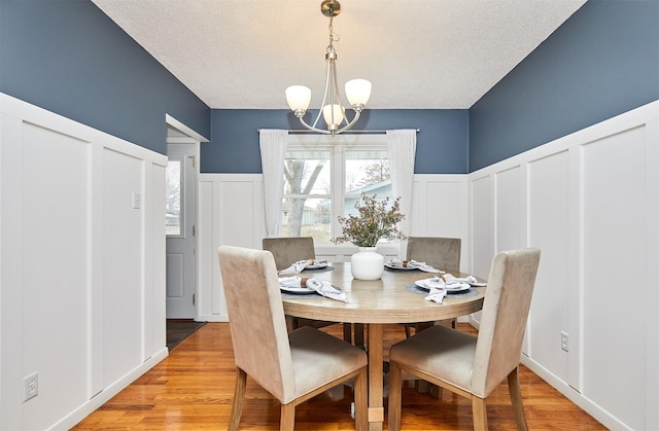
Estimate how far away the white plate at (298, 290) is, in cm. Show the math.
Opposite edges: (280, 290), (316, 292)
Real span ~ 17.4 cm
Span in the image = sqrt((316 - 280)**2 + (292 - 290)**2) = 36 px
Focal length ~ 320 px
Distance = focal length * real span / span in the image = 320 * 17.4 / 36 = 154.7 cm
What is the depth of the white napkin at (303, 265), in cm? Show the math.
Opposite edges: (278, 272), (328, 263)
Real span ~ 34.5 cm
Span in the image = sqrt((328 - 278)**2 + (272 - 263)**2) = 51 px
Distance = focal length * real span / span in the image = 320 * 34.5 / 51 = 216.5 cm
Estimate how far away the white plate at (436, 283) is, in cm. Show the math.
Opposite edges: (414, 283), (469, 290)
Real span ~ 27.6 cm
Span in the image = sqrt((469 - 414)**2 + (290 - 283)**2) = 55 px
Distance = focal length * real span / span in the image = 320 * 27.6 / 55 = 160.6 cm
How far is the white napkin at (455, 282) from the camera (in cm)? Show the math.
Opposite edges: (428, 281), (477, 282)
Real span ~ 25.5 cm
Span in the image = sqrt((477 - 428)**2 + (282 - 281)**2) = 49 px
Distance = focal length * real span / span in the image = 320 * 25.5 / 49 = 166.5 cm
